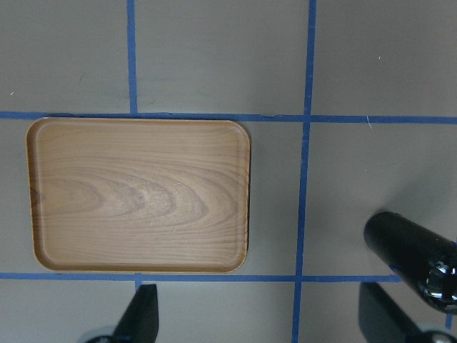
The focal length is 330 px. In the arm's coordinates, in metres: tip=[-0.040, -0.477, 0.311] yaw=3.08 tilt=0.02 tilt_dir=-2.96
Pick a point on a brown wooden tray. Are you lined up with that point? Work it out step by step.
Brown wooden tray: pixel (132, 194)
Spot straight below the gripper: (236, 188)
Error right in the image ≈ -0.151 m
Error up in the image ≈ -0.006 m
Image right, in the arm's axes = (cos(yaw), sin(yaw)) = (cos(3.08), sin(3.08)) = (-0.998, 0.062)
Image up, in the arm's axes = (-sin(yaw), cos(yaw)) = (-0.062, -0.998)
Move = error right × image right + error up × image up = -0.151 × (-0.998, 0.062) + (-0.006) × (-0.062, -0.998) = (0.151, -0.003) m
New position = tip + move = (-0.040, -0.477) + (0.151, -0.003) = (0.111, -0.480) m
Distance to move = √(0.151² + (-0.003)²) = 0.151 m
Lined up (within 0.02 m)? 0.151 ≥ 0.02, so no
